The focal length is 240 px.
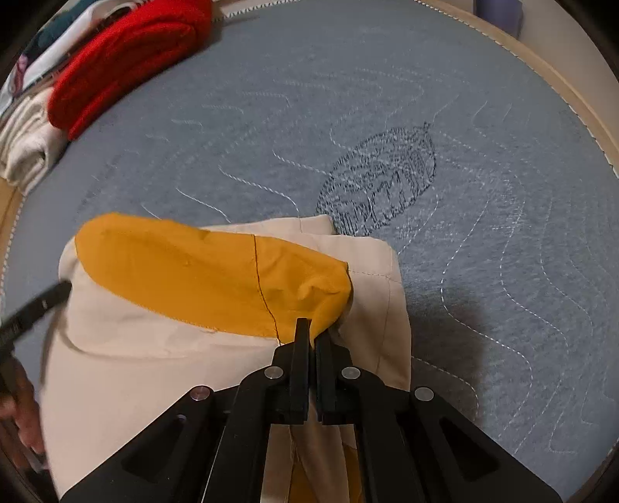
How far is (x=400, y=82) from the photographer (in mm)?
172

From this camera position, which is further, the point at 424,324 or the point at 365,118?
the point at 365,118

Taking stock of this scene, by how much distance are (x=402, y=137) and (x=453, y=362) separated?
0.157 m

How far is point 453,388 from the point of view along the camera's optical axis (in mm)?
102

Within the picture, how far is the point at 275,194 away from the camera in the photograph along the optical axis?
0.159 m

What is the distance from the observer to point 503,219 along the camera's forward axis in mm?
118

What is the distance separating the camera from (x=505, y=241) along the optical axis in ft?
0.377

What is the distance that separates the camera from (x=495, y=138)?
5.30 inches

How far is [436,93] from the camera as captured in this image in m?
0.161

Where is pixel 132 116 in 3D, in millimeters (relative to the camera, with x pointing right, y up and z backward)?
(-328, 266, -289)

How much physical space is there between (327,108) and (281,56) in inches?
6.36

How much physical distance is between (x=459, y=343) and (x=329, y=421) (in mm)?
91

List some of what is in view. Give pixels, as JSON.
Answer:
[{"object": "grey quilted bedspread", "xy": [483, 194]}, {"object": "mustard-yellow panel", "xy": [201, 278]}]

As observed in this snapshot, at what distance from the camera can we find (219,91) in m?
0.228

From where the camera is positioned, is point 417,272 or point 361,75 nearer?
point 417,272

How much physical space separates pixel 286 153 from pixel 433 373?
0.582 ft

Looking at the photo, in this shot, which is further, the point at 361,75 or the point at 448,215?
the point at 361,75

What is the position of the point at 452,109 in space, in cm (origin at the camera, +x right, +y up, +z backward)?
(12.7, 13.3, -15.1)
